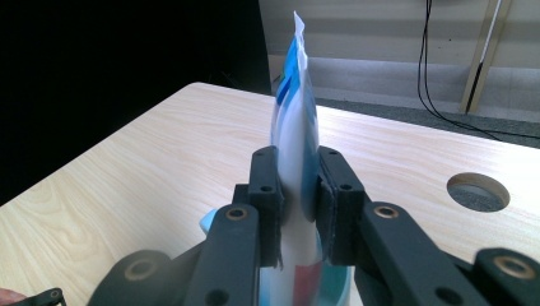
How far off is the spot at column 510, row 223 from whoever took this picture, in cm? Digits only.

23.9

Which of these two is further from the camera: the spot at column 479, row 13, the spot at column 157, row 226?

spot at column 479, row 13

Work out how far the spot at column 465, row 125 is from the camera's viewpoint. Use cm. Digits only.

127.9

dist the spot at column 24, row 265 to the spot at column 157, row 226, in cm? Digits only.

16.1

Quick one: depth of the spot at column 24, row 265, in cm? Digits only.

32.2

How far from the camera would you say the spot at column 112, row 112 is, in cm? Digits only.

116.6

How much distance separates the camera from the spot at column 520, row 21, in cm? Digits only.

101.9

